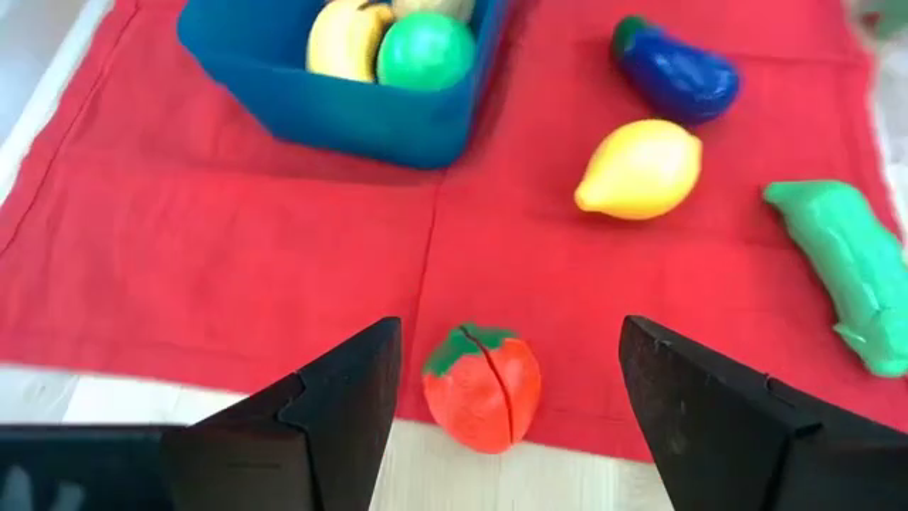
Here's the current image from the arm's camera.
Is there more horizontal room between the eggplant at pixel (678, 74) and the right edge of the photo than between it and the left edge?
no
Measuring in pixels up from the bottom edge of the photo, is the eggplant at pixel (678, 74) at a lesser height than the lemon at pixel (640, 168)?
no
If the screen darkens row by row starting at the top, which of the lemon at pixel (640, 168) or the cucumber at pixel (844, 270) goes dark first?
the lemon
Because of the lemon at pixel (640, 168), which side of the frame is the risky lane, left or right?
right
After rotating the photo 90 degrees clockwise, is the eggplant at pixel (678, 74) higher or lower than the cucumber at pixel (844, 270)?
higher
If the cucumber at pixel (844, 270) got shoved away from the lemon at pixel (640, 168), would it move to the right from the camera's view?
yes
